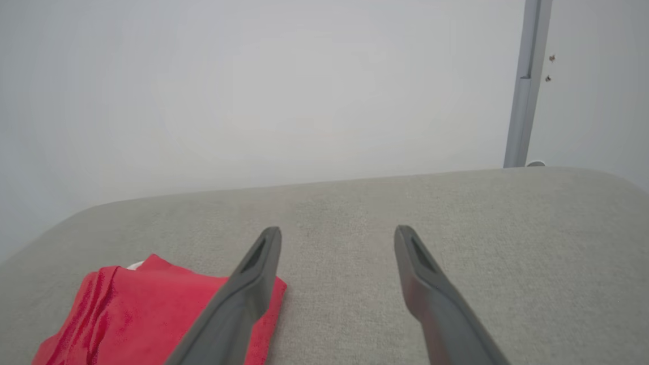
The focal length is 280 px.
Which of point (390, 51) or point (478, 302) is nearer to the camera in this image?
point (478, 302)

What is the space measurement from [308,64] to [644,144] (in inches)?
30.22

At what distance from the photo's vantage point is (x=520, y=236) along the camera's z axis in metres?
0.298

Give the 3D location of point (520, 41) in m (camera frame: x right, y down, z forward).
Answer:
(0.350, -0.254, 0.488)

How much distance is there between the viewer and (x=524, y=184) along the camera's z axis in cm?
38.8

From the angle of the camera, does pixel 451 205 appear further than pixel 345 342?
Yes

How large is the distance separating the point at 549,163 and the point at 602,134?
0.391 feet

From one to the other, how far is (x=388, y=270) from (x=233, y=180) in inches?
21.59

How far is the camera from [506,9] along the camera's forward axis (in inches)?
18.47

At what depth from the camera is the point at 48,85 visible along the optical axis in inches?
26.81

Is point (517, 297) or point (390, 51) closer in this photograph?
point (517, 297)

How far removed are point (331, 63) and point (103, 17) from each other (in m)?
0.477

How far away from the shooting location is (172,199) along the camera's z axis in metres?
0.553

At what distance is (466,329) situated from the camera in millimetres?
64

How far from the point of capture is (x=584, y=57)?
53.4cm

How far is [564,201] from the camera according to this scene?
34.2 cm

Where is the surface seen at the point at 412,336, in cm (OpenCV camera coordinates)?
(7.3, 12.8, 22.8)

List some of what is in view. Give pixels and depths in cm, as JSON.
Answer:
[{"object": "grey post", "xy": [528, 79], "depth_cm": 57.2}, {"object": "garment", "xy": [135, 316], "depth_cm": 24.6}, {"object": "pale wall", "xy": [252, 85], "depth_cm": 60.4}]
